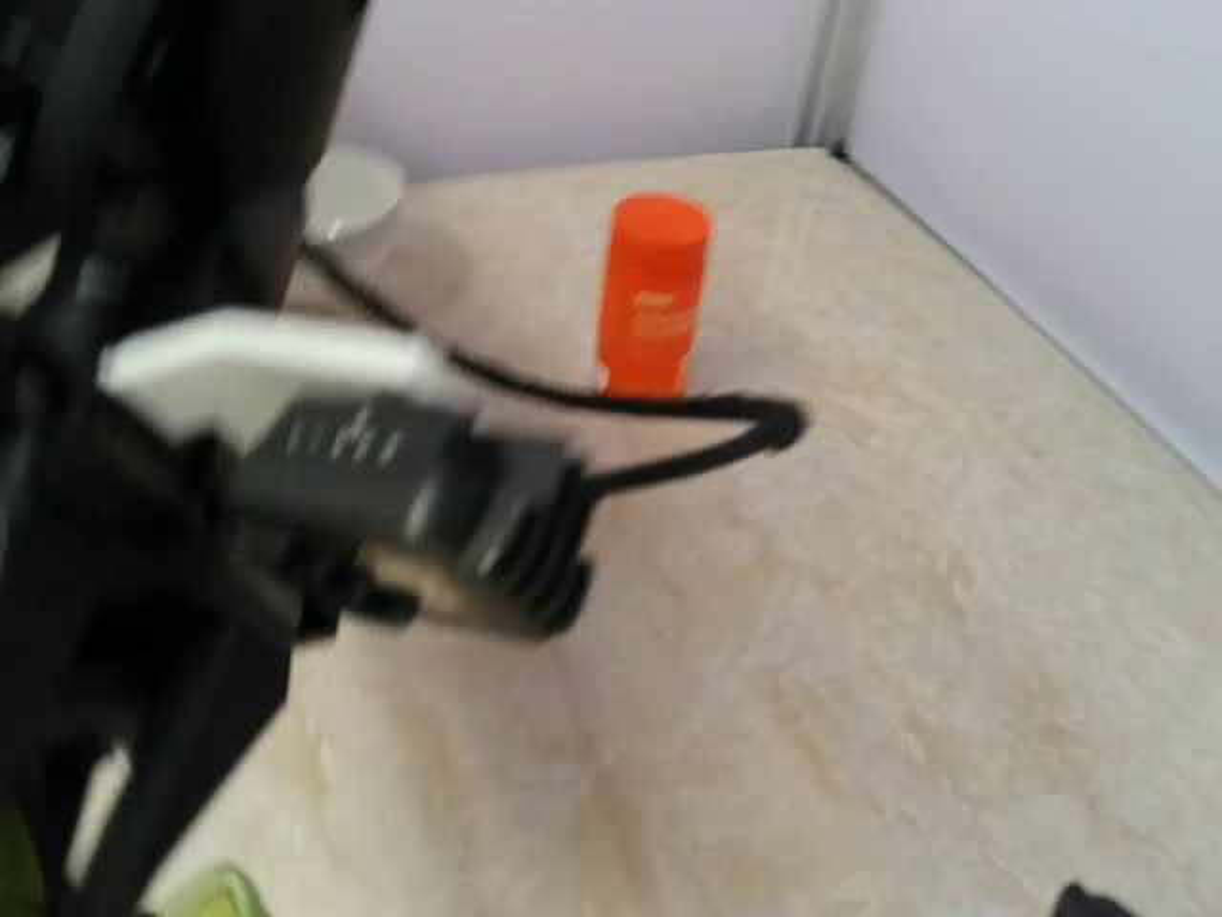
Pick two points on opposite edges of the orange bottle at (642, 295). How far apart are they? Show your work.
Physical size ≈ 4.7 cm
Edges: (604, 290), (697, 303)
Size in the image = sqrt((697 - 604)^2 + (303 - 290)^2) = 94 px
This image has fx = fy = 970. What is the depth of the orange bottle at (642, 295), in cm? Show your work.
Distance from the camera = focal length * physical size / size in the image = 970 * 4.7 / 94 = 48.5 cm
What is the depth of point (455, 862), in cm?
33.7
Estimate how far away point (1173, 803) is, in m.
0.37
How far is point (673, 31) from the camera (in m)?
0.75
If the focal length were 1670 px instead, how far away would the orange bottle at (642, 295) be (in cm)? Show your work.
Distance from the camera = focal length * physical size / size in the image = 1670 * 4.7 / 94 = 83.5 cm
